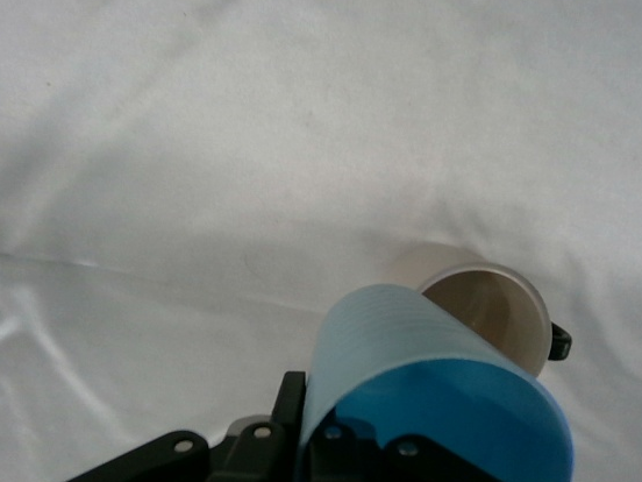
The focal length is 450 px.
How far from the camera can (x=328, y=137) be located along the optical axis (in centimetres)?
31.7

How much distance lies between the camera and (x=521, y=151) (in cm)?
32.1

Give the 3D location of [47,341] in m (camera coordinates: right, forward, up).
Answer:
(-0.201, 0.336, -0.074)

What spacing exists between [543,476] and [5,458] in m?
0.386

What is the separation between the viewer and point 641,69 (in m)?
0.313

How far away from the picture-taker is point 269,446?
0.112 meters

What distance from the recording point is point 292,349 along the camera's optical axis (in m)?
0.342

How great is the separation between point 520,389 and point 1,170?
0.345 metres

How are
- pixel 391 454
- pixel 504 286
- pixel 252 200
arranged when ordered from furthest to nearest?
pixel 252 200 → pixel 504 286 → pixel 391 454

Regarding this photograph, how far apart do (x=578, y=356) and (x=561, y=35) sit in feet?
0.797

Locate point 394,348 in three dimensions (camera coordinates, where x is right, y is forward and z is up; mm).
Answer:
(21, 129, -31)

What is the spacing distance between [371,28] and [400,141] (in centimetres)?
7.8

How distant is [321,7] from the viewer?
0.991ft

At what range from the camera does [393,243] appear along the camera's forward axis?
33.1 cm

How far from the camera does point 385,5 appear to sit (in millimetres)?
303

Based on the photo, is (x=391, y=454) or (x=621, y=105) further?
(x=621, y=105)

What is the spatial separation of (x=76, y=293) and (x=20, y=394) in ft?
0.296

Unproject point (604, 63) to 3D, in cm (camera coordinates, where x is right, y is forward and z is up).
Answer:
(20.2, 31.2, 12.7)

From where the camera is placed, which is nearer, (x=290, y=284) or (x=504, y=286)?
(x=504, y=286)

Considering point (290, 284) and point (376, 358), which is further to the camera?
point (290, 284)

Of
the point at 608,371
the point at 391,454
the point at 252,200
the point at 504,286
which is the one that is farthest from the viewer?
the point at 608,371

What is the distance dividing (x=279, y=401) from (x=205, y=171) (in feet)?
0.706

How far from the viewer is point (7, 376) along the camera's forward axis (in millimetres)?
339
